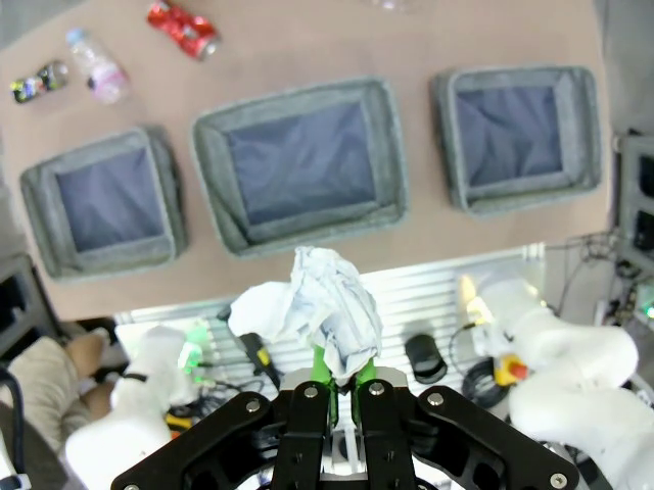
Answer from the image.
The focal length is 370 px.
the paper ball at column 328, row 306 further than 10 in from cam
no
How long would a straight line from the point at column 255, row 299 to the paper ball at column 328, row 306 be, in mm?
approx. 30 mm
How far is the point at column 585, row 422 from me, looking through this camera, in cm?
approx. 40.6 cm
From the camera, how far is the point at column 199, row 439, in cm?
approx. 8.8 cm
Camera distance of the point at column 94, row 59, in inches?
approx. 18.3 in
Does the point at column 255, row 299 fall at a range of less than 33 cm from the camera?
yes
